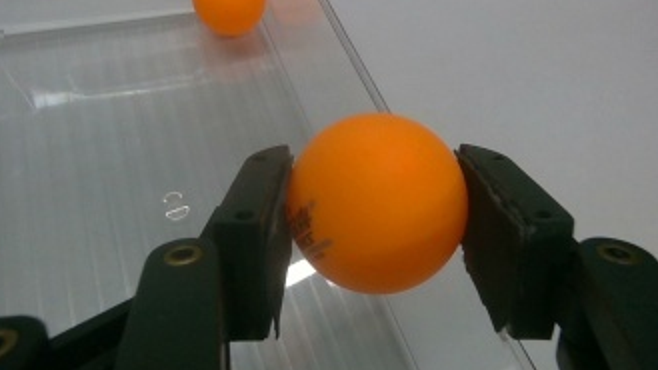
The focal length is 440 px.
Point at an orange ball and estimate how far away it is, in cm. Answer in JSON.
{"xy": [377, 191], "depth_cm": 7.0}
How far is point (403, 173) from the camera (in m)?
0.07
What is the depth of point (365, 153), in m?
0.07
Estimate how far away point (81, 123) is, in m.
0.21
